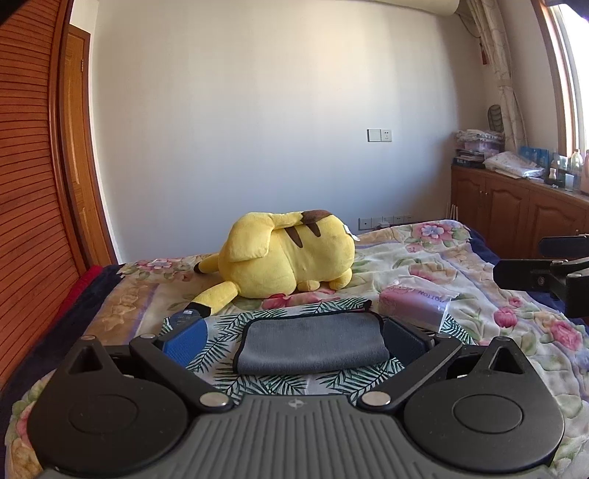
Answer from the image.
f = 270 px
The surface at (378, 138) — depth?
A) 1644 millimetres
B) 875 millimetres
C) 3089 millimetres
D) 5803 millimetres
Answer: A)
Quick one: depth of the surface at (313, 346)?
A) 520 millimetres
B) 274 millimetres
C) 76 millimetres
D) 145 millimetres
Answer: A)
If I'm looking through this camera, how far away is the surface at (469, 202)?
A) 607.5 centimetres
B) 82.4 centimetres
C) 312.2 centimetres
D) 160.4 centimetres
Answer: D)
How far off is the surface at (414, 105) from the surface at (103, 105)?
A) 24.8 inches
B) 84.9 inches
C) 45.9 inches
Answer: B)
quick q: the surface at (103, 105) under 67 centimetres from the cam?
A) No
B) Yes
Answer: A)
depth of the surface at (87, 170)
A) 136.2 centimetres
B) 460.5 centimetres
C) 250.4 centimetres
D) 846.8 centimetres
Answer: A)
